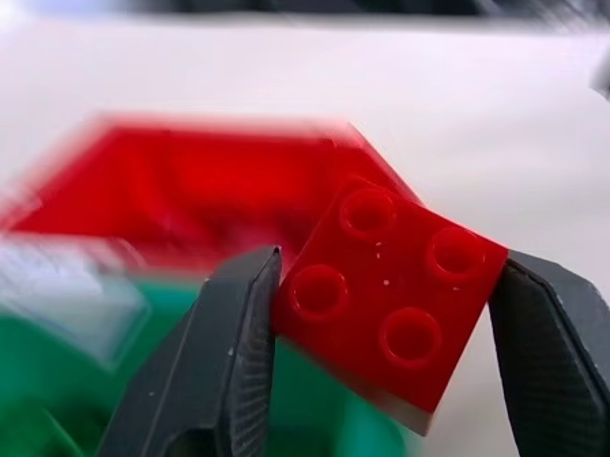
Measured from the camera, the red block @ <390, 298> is 9 cm away.
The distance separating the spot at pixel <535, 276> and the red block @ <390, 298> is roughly 2 cm.
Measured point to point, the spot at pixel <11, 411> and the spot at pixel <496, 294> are 19 cm apart.
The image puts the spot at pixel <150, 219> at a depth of 31 cm.
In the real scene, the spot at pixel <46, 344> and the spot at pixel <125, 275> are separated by 4 cm, point to point.
